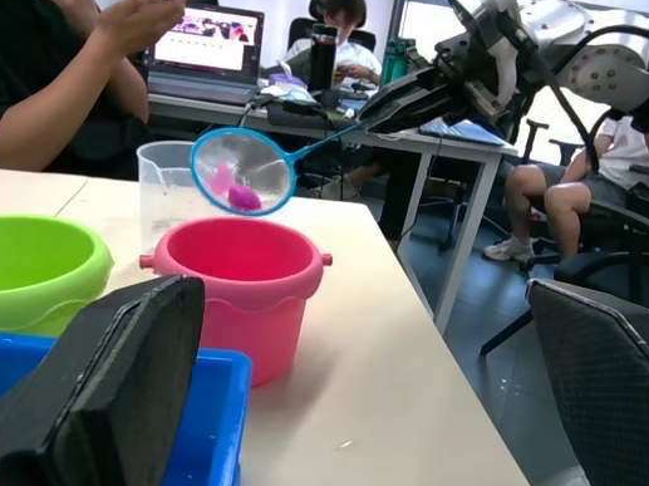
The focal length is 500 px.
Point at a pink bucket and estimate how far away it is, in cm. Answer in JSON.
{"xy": [246, 285], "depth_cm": 32.3}
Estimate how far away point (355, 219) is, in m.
0.74
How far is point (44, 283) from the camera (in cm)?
29.4
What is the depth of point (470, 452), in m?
0.36
